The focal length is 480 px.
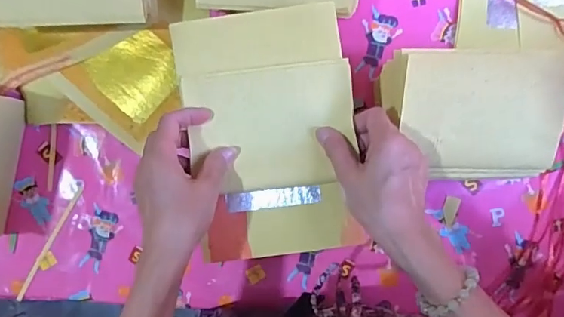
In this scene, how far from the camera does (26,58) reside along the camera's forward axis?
546mm

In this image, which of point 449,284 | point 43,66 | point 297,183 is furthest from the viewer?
point 43,66

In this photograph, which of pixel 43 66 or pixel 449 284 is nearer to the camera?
pixel 449 284

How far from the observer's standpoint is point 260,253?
18.52 inches

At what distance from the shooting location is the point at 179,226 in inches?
14.78

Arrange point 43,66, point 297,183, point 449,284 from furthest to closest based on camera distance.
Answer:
1. point 43,66
2. point 297,183
3. point 449,284

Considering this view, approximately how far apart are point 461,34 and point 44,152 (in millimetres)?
506

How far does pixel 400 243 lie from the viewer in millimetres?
370

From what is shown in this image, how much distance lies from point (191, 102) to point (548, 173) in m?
0.422

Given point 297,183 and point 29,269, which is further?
point 29,269

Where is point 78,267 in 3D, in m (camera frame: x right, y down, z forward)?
(-0.244, 0.131, 0.571)

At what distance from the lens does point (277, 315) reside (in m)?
0.474

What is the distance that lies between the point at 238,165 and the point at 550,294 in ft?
1.317

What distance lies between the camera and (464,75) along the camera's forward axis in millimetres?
439

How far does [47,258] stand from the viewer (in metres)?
0.567

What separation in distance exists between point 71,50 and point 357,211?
387 millimetres

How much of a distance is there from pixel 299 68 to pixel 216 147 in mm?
108

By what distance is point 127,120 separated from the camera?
0.554 m

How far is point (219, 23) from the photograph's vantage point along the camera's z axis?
439 millimetres

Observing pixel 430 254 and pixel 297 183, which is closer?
pixel 430 254

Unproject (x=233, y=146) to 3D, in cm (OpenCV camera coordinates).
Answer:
(-4.6, -1.2, 45.4)

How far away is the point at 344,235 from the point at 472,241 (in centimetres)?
19.8

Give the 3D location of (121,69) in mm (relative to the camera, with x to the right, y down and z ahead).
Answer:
(-187, -103, 552)
